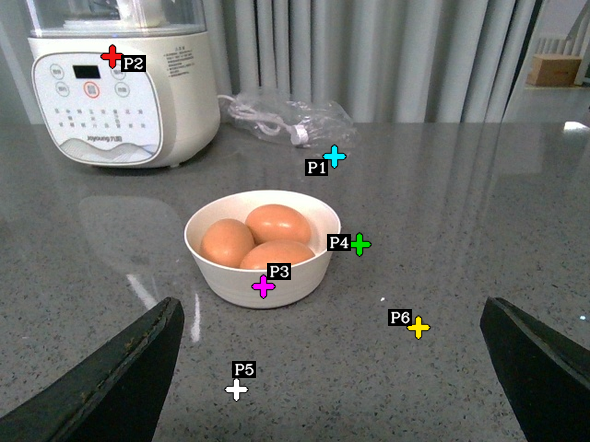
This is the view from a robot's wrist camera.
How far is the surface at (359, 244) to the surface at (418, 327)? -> Roughly 10.8 centimetres
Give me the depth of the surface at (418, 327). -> Roughly 25.2 centimetres
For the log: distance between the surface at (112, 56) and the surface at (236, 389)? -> Roughly 37.3 centimetres
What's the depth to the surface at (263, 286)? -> Roughly 24.3 centimetres
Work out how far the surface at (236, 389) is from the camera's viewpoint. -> Roughly 21.3 centimetres
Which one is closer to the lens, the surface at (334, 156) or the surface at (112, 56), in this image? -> The surface at (112, 56)
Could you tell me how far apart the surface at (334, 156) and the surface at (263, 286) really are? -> Roughly 34.5 centimetres
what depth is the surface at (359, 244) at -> Roughly 34.2 centimetres
